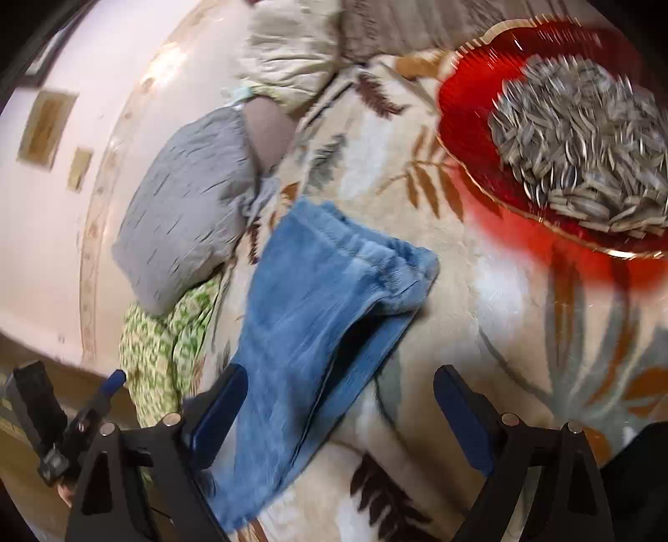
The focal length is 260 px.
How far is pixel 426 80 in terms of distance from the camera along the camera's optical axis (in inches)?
6.83

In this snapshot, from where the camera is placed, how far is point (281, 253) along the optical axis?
0.219 m

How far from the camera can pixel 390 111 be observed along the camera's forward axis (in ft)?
0.833

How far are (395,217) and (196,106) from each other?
89.5 centimetres

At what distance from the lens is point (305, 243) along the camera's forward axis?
204 millimetres

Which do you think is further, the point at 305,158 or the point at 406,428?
the point at 305,158

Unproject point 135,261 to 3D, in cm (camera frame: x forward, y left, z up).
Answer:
(58.2, 59.6, 9.4)

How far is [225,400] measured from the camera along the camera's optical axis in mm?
86

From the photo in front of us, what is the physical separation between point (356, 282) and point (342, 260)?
0.028 metres

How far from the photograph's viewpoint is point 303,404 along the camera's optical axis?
0.550ft

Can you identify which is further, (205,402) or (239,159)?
(239,159)

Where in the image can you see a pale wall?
[54,233]

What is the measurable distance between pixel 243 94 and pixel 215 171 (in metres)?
0.245

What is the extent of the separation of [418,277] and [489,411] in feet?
0.310

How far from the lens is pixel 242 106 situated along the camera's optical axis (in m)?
0.492

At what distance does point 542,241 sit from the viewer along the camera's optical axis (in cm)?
10.2

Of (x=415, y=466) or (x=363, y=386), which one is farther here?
(x=363, y=386)

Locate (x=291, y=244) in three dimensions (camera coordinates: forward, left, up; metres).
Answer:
(0.213, 0.039, 0.041)
